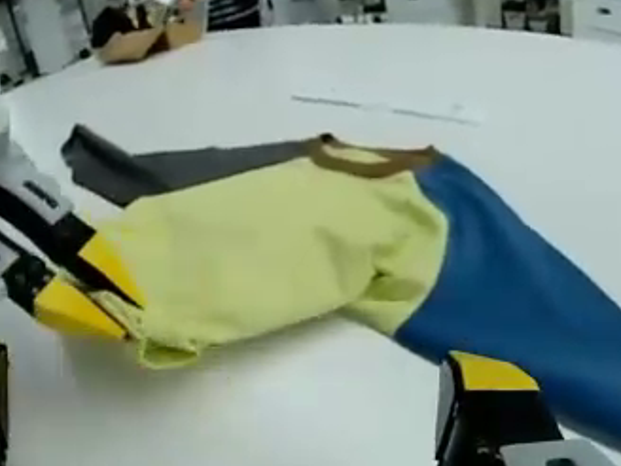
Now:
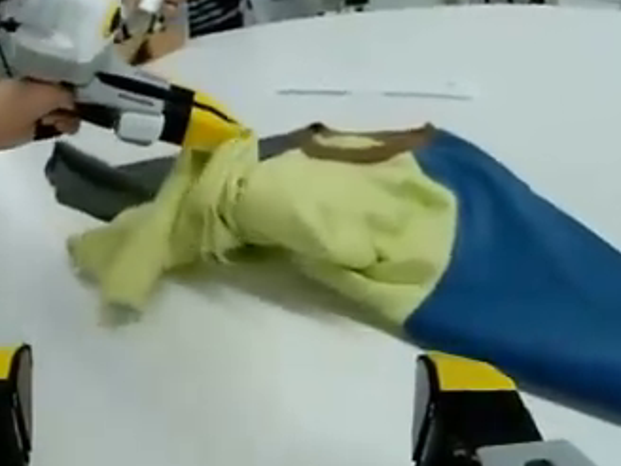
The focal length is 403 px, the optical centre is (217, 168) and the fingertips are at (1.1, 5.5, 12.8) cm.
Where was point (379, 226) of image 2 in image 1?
[378, 241]
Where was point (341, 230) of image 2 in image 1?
[343, 241]
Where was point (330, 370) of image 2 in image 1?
[325, 373]
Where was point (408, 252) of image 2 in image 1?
[401, 270]
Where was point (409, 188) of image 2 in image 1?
[408, 207]
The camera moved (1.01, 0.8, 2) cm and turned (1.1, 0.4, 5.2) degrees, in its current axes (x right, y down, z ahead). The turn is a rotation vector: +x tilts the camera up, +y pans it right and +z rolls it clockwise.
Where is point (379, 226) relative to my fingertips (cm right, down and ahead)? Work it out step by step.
Match in image 1: (378, 241)
Lens distortion: small
Without the rotation = (378, 241) rotated by (-1.1, -0.4, -5.2) degrees = (382, 234)
Disparity in y = 234 − 226 = 8 px, too small to triangulate
Depth by eye ≈ 23.5 cm
Right of the camera ≈ 10.1 cm
Down from the camera ≈ 3.6 cm
Offset = (right, down, depth) − fingertips = (10.1, 3.6, 23.5) − (1.1, 5.5, 12.8) = (9.0, -1.9, 10.7) cm
Between the fingers? no
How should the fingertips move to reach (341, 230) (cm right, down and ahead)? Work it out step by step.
Match in image 1: (343, 241)
Lens distortion: small
Without the rotation = (343, 241) rotated by (-1.1, -0.4, -5.2) degrees = (347, 237)
Disparity in y = 237 − 230 = 7 px, too small to triangulate
Depth by eye ≈ 22.0 cm
Right of the camera ≈ 7.1 cm
Down from the camera ≈ 3.5 cm
Offset = (right, down, depth) − fingertips = (7.1, 3.5, 22.0) − (1.1, 5.5, 12.8) = (6.0, -2.0, 9.2) cm
Between the fingers? no
